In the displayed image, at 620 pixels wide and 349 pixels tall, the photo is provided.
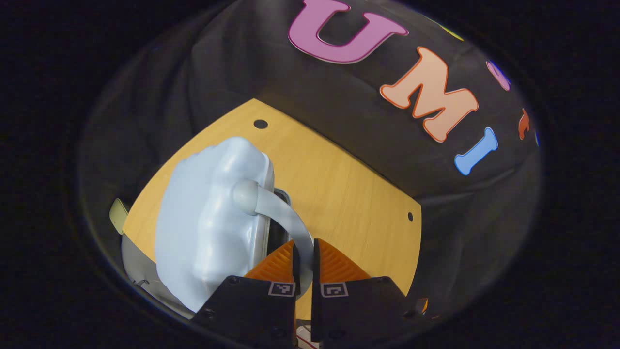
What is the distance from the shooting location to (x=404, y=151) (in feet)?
1.710

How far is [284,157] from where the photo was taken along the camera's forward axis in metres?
0.509

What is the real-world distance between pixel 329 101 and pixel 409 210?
704 mm

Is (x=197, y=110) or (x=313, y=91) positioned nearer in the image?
(x=313, y=91)

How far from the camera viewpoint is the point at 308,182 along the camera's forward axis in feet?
1.648

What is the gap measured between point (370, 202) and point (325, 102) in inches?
18.25

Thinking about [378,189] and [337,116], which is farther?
[378,189]

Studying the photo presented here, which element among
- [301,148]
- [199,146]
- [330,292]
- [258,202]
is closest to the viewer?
[330,292]

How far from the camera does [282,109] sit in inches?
23.04

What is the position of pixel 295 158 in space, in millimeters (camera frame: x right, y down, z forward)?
(-51, -77, 526)

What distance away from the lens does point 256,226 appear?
112 millimetres

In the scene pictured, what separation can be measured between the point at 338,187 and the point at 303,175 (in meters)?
0.137

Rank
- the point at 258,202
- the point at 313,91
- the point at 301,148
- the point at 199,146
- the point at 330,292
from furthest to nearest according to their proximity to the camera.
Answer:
the point at 301,148, the point at 313,91, the point at 199,146, the point at 258,202, the point at 330,292

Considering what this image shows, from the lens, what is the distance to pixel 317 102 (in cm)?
49.5

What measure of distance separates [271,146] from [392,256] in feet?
2.226

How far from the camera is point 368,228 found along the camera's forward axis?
512 millimetres

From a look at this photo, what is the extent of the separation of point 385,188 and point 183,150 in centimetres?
81.8

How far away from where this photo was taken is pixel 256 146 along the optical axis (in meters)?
0.484

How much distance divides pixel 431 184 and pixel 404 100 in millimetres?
484

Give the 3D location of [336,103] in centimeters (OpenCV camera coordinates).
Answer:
(9.1, -29.2, 47.0)

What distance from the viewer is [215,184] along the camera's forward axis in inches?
4.46

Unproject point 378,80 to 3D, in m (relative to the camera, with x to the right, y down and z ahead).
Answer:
(0.203, -0.330, 0.338)

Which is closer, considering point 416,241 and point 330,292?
point 330,292
